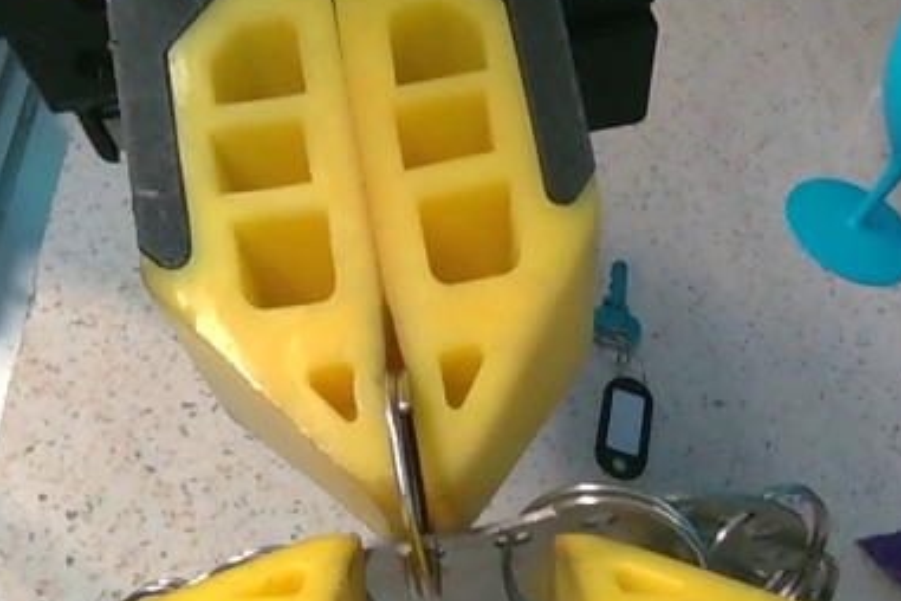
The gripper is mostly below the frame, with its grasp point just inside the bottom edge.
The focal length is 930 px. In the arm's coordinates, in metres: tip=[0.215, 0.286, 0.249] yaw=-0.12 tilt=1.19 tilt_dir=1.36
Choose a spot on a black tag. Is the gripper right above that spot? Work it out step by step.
Black tag: at (625, 424)
Going straight down, the gripper lands at: (459, 583)
Offset right in the image ≈ 0.124 m
Offset up in the image ≈ 0.166 m
Image right, in the arm's axes = (cos(yaw), sin(yaw)) = (cos(-0.12), sin(-0.12)) = (0.993, -0.120)
Image up, in the arm's axes = (-sin(yaw), cos(yaw)) = (0.120, 0.993)
Move = offset right · image right + offset up · image up = 0.124 · (0.993, -0.120) + 0.166 · (0.120, 0.993) = (0.143, 0.150) m
Target = tip + move = (0.215, 0.286) + (0.143, 0.150) = (0.358, 0.436) m
Distance to move = √(0.143² + 0.150²) = 0.207 m
Lined up (within 0.02 m)? 0.207 ≥ 0.02, so no
